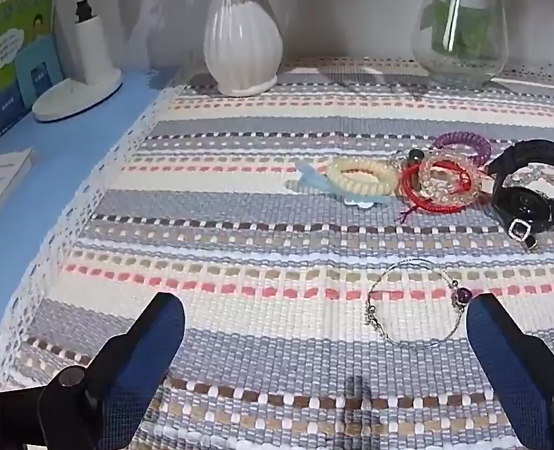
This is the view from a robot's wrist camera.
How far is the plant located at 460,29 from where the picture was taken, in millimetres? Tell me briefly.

Approximately 357 mm.

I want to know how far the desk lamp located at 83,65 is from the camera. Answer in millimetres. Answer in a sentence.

Its depth is about 491 mm.

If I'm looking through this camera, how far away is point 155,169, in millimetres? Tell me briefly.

340 mm or so.

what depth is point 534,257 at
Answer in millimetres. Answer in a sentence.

It's roughly 216 mm from the lens.

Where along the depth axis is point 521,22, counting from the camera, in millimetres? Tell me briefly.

404 mm or so.

